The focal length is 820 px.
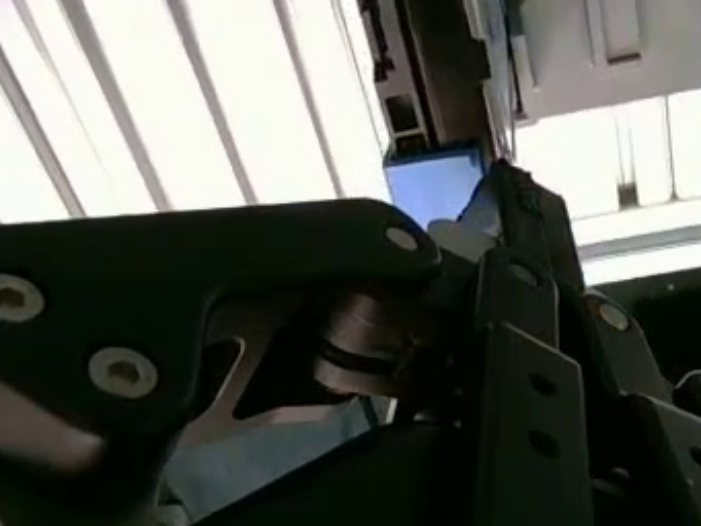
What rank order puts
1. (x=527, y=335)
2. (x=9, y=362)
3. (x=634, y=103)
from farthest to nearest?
(x=634, y=103), (x=527, y=335), (x=9, y=362)

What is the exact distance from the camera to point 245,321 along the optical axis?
9.8 cm

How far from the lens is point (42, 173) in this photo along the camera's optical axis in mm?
371

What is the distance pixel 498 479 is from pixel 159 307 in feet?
0.12

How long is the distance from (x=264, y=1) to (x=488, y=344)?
25.4 centimetres

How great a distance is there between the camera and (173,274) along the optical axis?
0.296 feet

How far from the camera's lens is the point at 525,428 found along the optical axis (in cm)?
8.2

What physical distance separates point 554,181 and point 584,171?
14mm

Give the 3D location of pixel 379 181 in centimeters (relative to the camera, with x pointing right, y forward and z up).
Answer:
(1.3, 35.3, 3.5)

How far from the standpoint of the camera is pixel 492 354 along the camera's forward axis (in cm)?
9.1

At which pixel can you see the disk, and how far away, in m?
(430, 179), 0.173 m

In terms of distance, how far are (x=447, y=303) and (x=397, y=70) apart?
0.07 metres

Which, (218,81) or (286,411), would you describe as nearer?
(286,411)

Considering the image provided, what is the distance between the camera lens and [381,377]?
0.365 feet

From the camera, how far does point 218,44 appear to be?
0.33 metres

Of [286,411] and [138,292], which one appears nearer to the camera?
[138,292]

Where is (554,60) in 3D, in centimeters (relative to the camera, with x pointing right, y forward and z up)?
(7.8, 30.4, 7.7)

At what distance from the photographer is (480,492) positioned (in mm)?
73
